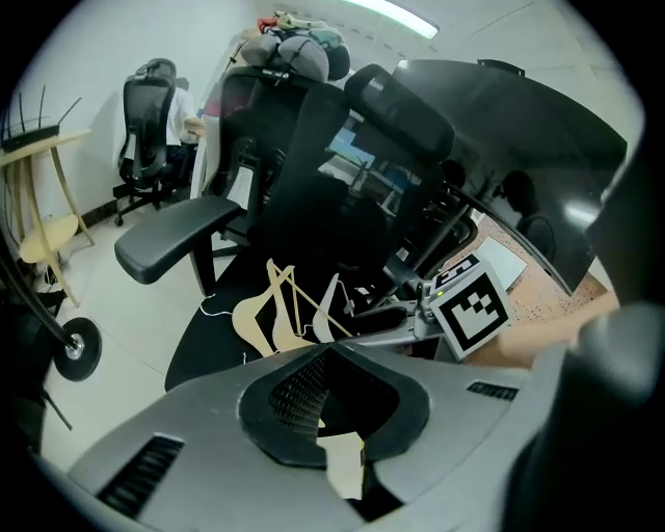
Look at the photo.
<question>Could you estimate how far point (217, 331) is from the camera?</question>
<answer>24 centimeters.</answer>
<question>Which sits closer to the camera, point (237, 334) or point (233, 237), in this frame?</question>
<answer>Point (237, 334).</answer>
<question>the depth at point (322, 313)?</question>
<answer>40 centimeters.</answer>
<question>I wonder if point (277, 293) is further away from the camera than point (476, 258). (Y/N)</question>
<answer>Y.</answer>
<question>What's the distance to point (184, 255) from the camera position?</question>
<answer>15 centimeters.</answer>
